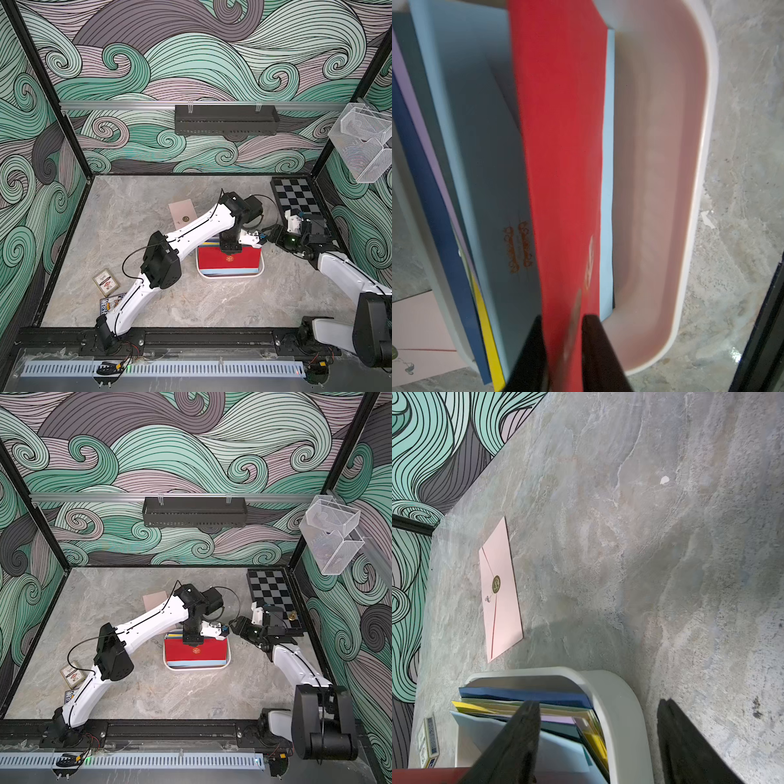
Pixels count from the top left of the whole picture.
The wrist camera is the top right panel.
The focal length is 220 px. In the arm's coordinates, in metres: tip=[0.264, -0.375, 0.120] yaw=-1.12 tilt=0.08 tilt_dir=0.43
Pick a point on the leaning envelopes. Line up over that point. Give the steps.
Leaning envelopes: at (466, 118)
Where the gripper would land: (565, 210)
Error right in the picture ≈ -0.044 m
Error up in the picture ≈ 0.077 m
Picture right, in the arm's axes = (cos(yaw), sin(yaw)) = (cos(-1.12), sin(-1.12)) = (0.436, -0.900)
Picture up, in the arm's axes = (-sin(yaw), cos(yaw)) = (0.900, 0.436)
Move = error right × picture right + error up × picture up = -0.044 × (0.436, -0.900) + 0.077 × (0.900, 0.436) = (0.050, 0.073) m
Target = tip + move = (0.264, -0.375) + (0.050, 0.073) = (0.314, -0.302) m
Distance to move = √(0.050² + 0.073²) = 0.088 m
Lined up to begin with (within 0.02 m)? 0.088 ≥ 0.02, so no
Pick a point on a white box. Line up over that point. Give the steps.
White box: at (680, 170)
Where the gripper would land: (565, 210)
Error right in the picture ≈ 0.066 m
Error up in the picture ≈ 0.049 m
Picture right, in the arm's axes = (cos(yaw), sin(yaw)) = (cos(-1.12), sin(-1.12)) = (0.436, -0.900)
Picture up, in the arm's axes = (-sin(yaw), cos(yaw)) = (0.900, 0.436)
Move = error right × picture right + error up × picture up = 0.066 × (0.436, -0.900) + 0.049 × (0.900, 0.436) = (0.073, -0.038) m
Target = tip + move = (0.264, -0.375) + (0.073, -0.038) = (0.337, -0.413) m
Distance to move = √(0.073² + (-0.038)²) = 0.082 m
Lined up to begin with (within 0.02 m)? 0.082 ≥ 0.02, so no
